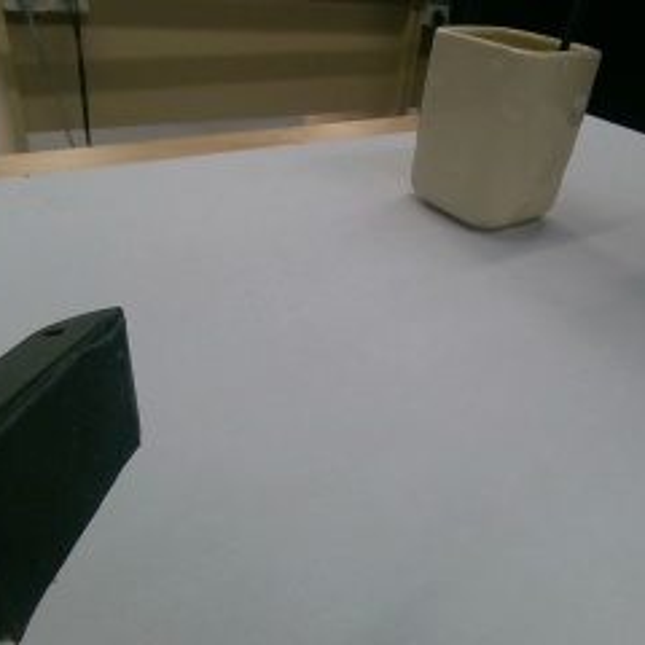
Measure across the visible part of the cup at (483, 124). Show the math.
Physical size: about 10.0 cm
Opposite edges: (420, 111), (574, 145)
Apparent size = sqrt((574 - 420)^2 + (145 - 111)^2) = 158 px
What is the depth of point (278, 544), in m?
0.176
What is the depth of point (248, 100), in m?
1.683
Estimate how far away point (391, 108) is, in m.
1.989
